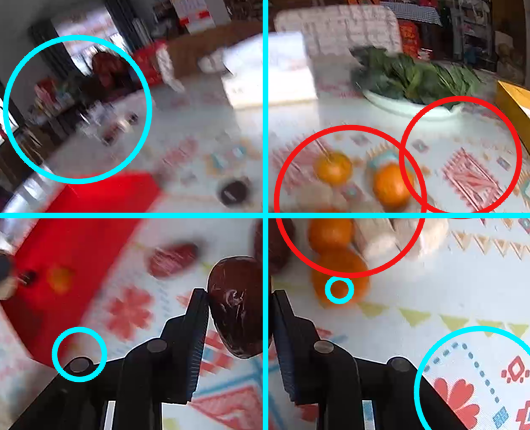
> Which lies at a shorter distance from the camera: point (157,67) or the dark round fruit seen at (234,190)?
The dark round fruit seen at (234,190).
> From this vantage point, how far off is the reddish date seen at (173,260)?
18.9 cm.
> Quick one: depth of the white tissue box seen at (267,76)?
35.2 cm.
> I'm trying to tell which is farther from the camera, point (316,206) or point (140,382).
Point (316,206).
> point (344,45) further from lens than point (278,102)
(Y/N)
Y.
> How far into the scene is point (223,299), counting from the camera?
11.0 cm.
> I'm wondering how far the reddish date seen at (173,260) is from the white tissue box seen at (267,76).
30.2 cm.
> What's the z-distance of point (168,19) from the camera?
210.1 cm.
